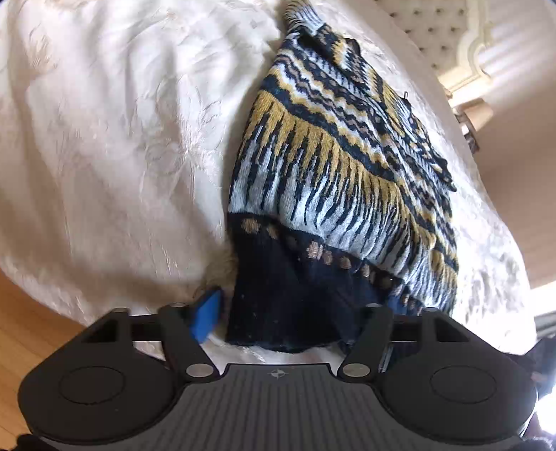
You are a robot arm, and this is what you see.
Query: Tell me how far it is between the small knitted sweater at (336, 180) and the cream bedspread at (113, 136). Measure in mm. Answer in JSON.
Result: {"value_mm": 155}
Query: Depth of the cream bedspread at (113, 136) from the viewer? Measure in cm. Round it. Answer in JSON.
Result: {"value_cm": 12}
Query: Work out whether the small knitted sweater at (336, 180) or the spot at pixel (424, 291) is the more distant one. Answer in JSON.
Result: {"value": "spot at pixel (424, 291)"}
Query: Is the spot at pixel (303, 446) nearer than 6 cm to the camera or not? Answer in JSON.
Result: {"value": true}
